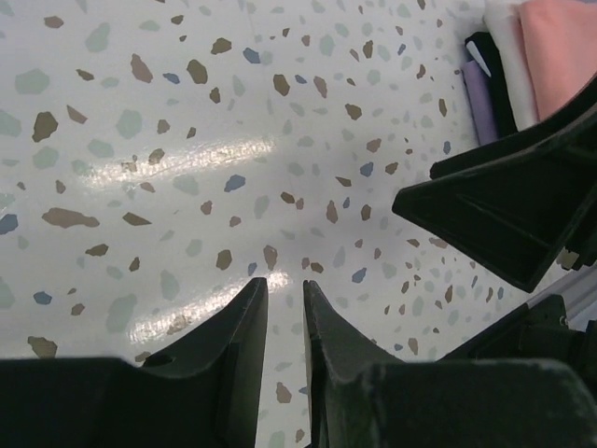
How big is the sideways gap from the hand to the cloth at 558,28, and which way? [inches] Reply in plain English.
10.4 inches to the right.
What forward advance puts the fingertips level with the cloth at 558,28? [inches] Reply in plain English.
12.1 inches.
